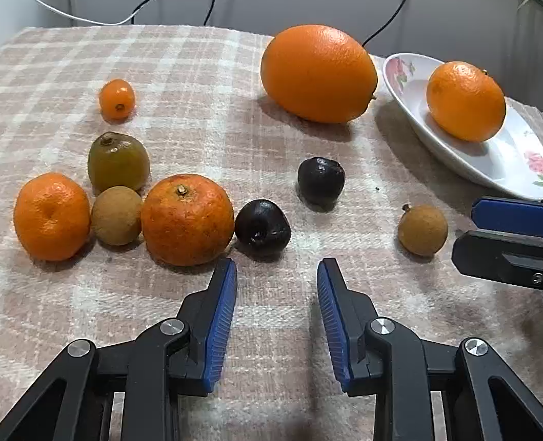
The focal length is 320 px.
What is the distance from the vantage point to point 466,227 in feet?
0.586

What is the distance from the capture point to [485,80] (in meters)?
0.185

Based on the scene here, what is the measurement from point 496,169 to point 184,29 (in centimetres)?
31.3

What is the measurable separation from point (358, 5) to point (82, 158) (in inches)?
17.33

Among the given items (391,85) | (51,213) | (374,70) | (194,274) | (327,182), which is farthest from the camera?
(391,85)

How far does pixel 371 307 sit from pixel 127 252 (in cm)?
10.0

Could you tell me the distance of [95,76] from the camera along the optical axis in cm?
19.5

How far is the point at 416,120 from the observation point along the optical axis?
17.3 centimetres

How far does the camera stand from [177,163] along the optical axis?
0.541ft

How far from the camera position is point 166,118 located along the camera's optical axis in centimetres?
18.4

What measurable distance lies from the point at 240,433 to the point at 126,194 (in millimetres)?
105

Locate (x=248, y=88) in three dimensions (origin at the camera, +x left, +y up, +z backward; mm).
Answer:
(17, 95, -215)

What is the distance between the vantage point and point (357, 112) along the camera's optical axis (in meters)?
0.187

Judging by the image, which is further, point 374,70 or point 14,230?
point 374,70

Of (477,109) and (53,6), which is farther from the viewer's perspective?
(53,6)

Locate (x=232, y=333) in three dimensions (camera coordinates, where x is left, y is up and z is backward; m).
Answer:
(0.015, -0.045, -0.118)

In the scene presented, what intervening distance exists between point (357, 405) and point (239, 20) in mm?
482

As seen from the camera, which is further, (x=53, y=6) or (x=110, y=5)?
(x=110, y=5)

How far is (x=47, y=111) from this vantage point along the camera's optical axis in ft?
0.546

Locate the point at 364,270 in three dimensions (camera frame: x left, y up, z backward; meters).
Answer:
(-0.044, -0.024, -0.146)

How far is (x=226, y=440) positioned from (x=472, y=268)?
11.6 centimetres

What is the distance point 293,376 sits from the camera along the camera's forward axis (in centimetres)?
11.3

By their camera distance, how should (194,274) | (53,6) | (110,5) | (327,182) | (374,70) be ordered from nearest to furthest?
(194,274), (327,182), (374,70), (53,6), (110,5)
